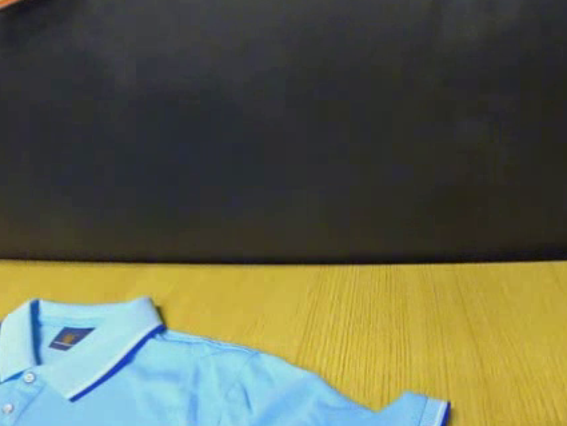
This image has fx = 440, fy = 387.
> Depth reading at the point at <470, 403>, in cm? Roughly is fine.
23 centimetres
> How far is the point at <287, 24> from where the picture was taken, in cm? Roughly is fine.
31 centimetres
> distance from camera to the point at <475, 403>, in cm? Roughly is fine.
23 centimetres
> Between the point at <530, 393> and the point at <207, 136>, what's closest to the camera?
the point at <530, 393>
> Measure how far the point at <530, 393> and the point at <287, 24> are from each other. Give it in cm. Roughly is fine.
36 centimetres
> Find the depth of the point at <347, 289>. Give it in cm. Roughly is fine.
37 centimetres
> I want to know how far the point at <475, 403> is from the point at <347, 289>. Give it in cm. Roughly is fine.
17 centimetres
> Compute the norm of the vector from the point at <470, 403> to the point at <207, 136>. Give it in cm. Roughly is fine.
31 centimetres
